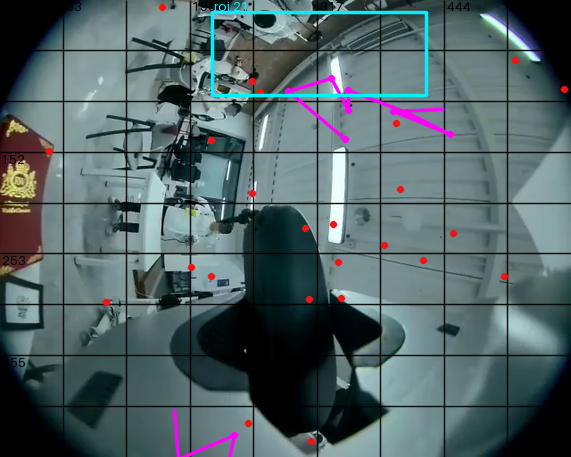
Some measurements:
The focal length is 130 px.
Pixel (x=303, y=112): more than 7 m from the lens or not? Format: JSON {"value": false}
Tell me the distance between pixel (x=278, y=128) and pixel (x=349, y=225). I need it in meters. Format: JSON {"value_m": 3.39}
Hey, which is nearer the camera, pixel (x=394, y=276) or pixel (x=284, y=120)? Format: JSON {"value": "pixel (x=394, y=276)"}
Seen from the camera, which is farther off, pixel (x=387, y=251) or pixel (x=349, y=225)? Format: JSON {"value": "pixel (x=349, y=225)"}
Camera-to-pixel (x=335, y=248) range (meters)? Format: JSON {"value_m": 1.94}
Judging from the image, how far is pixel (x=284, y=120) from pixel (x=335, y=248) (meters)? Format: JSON {"value_m": 3.71}
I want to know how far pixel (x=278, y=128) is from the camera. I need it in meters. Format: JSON {"value_m": 3.36}
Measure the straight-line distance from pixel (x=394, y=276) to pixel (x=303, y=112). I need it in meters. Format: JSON {"value_m": 3.69}
